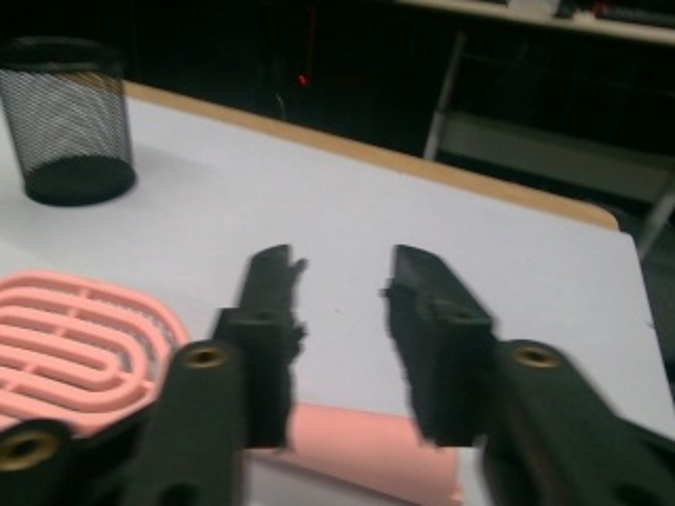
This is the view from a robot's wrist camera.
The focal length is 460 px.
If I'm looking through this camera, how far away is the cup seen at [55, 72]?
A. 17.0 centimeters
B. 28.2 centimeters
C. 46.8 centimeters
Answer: B
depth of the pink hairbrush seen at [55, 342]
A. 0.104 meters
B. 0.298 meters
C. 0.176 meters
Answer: C
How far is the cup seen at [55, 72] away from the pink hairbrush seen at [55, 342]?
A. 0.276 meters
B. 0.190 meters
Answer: B
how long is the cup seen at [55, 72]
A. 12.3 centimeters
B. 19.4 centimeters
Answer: A
